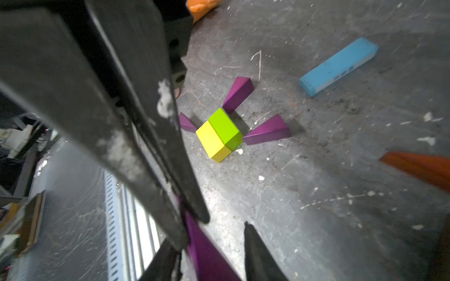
What's the grasp width for the green brick near <227, 131>? Roughly is fine.
1 inch.
For a two-finger grasp, how wide is the yellow brick near <218, 151>?
A. 2 inches
B. 1 inch
C. 4 inches
D. 3 inches
B
Looking at this photo, what's the depth of the yellow brick near <218, 151>?
A. 2 inches
B. 9 inches
C. 1 inch
D. 4 inches
B
